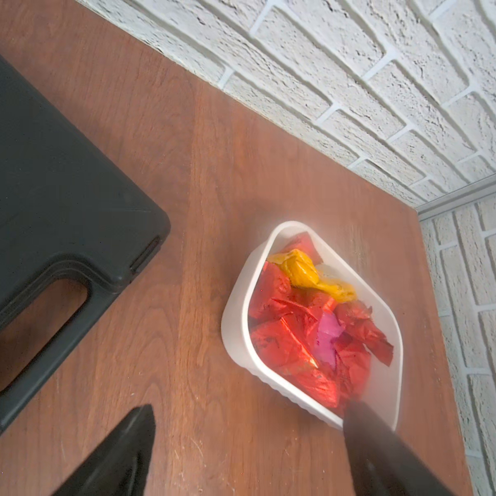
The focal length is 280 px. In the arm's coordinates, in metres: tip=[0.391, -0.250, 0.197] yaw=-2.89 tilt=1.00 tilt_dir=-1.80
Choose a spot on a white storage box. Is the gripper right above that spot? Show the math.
White storage box: at (382, 391)
Going straight down, the gripper lands at: (125, 390)
Offset right in the picture ≈ 0.297 m
Offset up in the picture ≈ -0.010 m
Picture right, in the arm's axes = (cos(yaw), sin(yaw)) = (cos(-2.89), sin(-2.89)) = (-0.969, -0.249)
Picture up, in the arm's axes = (-sin(yaw), cos(yaw)) = (0.249, -0.969)
Move = offset right * picture right + offset up * picture up = 0.297 * (-0.969, -0.249) + (-0.010) * (0.249, -0.969) = (-0.290, -0.064) m
Target = tip + move = (0.391, -0.250) + (-0.290, -0.064) = (0.101, -0.314) m
Distance to move = sqrt((-0.290)^2 + (-0.064)^2) = 0.297 m
Lined up (within 0.02 m)? 0.297 >= 0.02, so no
